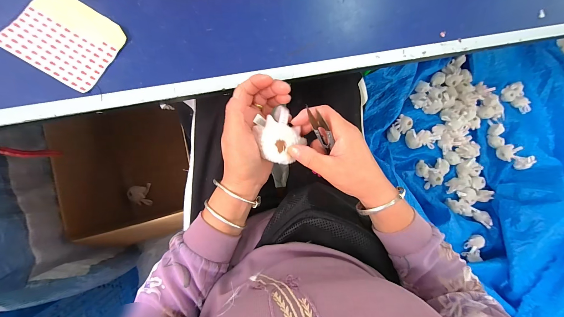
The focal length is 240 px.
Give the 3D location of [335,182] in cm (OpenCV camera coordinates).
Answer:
(6.4, 2.8, 28.4)

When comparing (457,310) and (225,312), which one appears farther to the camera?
(457,310)

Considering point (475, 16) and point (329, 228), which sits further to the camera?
point (475, 16)

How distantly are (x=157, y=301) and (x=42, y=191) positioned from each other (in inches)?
15.97

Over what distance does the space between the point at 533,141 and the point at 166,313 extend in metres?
1.349

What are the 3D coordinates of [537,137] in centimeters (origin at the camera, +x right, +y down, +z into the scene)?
(104.1, -8.5, 97.3)

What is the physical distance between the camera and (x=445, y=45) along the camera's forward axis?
378mm

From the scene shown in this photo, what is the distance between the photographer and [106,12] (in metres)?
0.311

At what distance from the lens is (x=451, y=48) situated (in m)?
0.378

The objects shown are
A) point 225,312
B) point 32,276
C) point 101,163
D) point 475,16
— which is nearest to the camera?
point 225,312

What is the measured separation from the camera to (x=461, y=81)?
94.5 cm

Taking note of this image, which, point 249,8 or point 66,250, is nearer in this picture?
point 249,8

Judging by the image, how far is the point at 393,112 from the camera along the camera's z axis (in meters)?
0.887

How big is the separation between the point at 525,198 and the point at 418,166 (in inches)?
14.42

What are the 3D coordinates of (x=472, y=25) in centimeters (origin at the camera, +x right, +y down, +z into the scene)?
(31.2, -21.8, 39.1)

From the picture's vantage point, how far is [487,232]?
0.913 meters

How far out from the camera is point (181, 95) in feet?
1.036

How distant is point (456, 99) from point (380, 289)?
3.224ft

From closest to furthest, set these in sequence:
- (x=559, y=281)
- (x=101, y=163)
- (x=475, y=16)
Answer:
(x=475, y=16) < (x=101, y=163) < (x=559, y=281)

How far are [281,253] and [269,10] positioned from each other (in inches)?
13.57

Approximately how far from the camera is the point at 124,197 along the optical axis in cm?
75.5

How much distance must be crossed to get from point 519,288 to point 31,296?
131.1cm

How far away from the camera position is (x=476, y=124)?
36.97 inches
